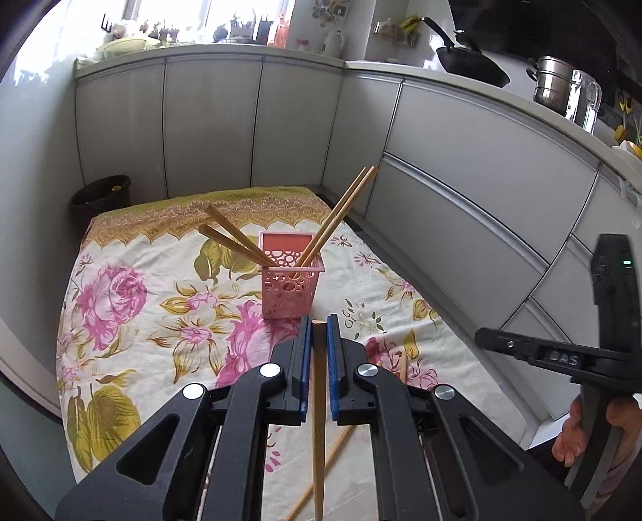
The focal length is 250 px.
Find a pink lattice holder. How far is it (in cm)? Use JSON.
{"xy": [288, 288], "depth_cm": 30.3}
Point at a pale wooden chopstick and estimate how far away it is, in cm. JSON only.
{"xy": [204, 229], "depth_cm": 18.2}
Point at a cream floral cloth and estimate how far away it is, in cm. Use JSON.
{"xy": [161, 308], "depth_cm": 30.4}
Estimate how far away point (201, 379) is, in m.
0.246
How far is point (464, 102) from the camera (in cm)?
53.8
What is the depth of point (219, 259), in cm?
40.7
